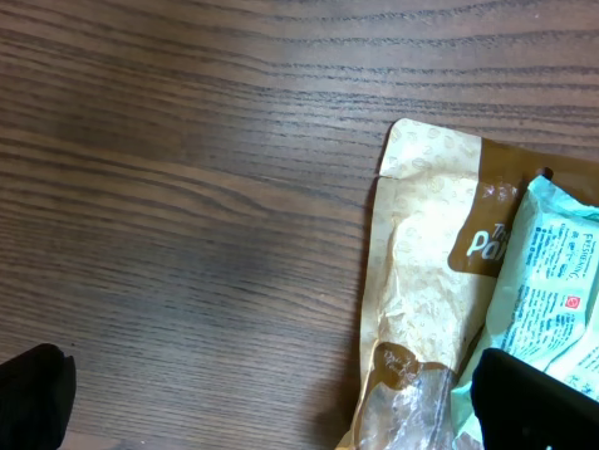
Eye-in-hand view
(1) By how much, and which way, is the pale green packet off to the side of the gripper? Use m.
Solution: right 0.136
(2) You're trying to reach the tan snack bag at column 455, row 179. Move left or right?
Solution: right
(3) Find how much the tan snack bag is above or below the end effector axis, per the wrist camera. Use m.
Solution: up 0.009
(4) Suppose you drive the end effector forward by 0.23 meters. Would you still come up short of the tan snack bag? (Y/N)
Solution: N
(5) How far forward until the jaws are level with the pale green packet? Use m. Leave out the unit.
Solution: 0.070
